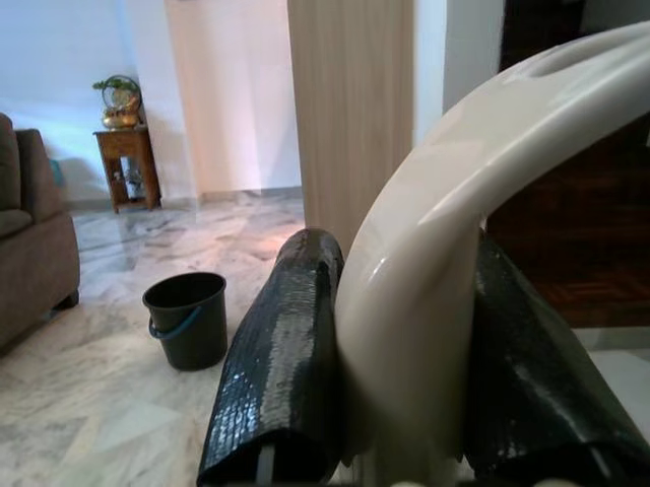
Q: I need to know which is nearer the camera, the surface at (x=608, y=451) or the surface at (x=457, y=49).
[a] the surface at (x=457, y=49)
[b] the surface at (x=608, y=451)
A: [b] the surface at (x=608, y=451)
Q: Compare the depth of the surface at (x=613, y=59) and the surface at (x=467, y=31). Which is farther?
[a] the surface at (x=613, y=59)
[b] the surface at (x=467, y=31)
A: [b] the surface at (x=467, y=31)
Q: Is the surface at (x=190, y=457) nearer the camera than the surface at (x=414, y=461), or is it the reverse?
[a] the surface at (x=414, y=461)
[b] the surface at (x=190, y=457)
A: [a] the surface at (x=414, y=461)
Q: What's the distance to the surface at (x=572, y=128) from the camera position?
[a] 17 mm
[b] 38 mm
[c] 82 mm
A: [c] 82 mm
